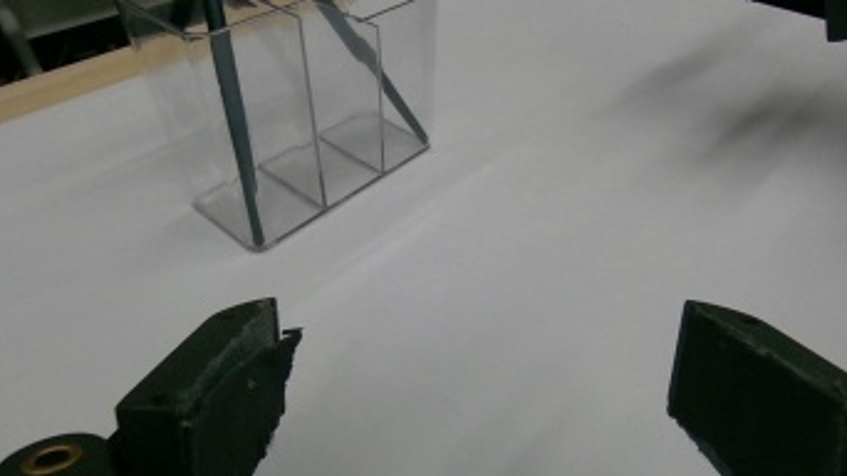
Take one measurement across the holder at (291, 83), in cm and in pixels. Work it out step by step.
Actual size: about 13.3 cm
Edges: (167, 125), (429, 125)
Size in pixels = 429 - 167 = 262 px
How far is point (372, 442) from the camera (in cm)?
19.5
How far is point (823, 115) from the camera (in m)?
0.36
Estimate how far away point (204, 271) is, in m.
0.25
